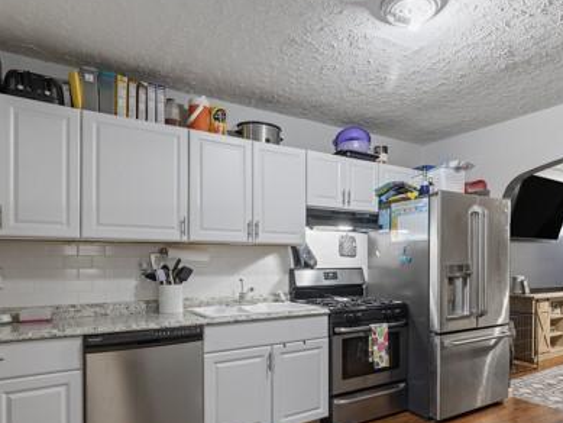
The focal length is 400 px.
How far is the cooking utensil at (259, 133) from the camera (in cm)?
310.9
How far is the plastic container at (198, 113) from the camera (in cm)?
285.4
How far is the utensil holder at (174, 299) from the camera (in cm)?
281.2
